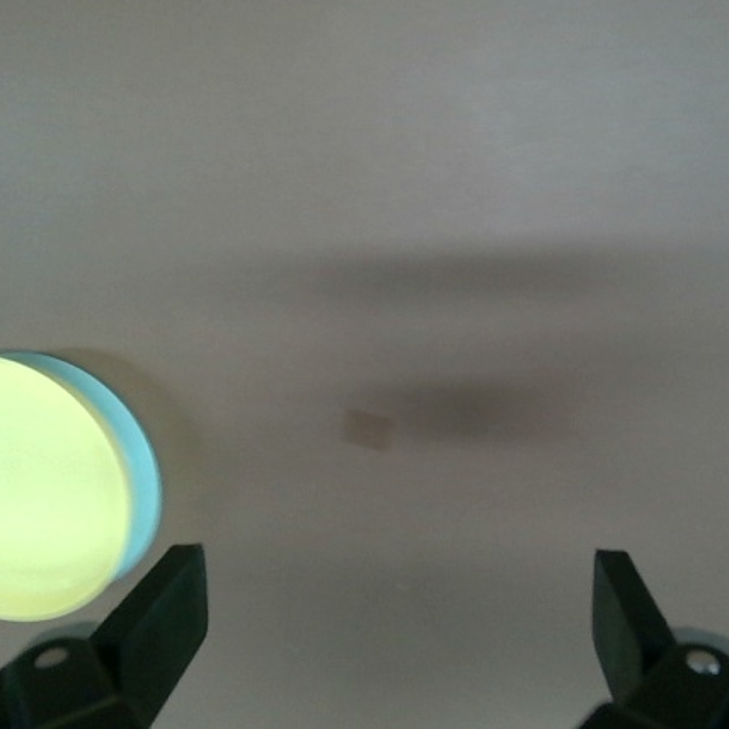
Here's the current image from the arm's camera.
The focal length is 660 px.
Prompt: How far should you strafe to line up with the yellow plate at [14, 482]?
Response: Left: 28.3 centimetres.

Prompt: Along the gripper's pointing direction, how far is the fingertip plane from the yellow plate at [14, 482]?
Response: Roughly 27.7 centimetres.

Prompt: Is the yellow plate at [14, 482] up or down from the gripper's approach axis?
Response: Down.

